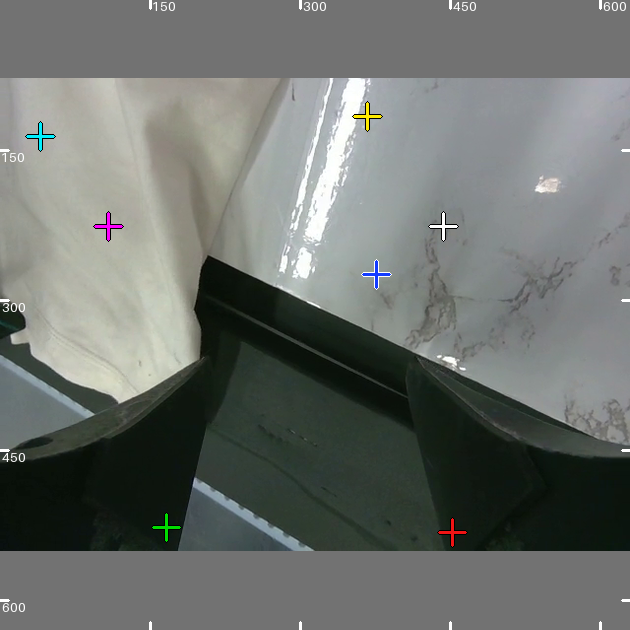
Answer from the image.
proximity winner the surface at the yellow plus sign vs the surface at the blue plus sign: The surface at the yellow plus sign
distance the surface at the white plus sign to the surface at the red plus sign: 98 mm
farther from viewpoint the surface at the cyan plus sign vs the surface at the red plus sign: The surface at the cyan plus sign
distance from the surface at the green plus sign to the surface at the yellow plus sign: 144 mm
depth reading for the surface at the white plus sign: 138 mm
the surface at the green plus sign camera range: 103 mm
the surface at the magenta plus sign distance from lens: 185 mm
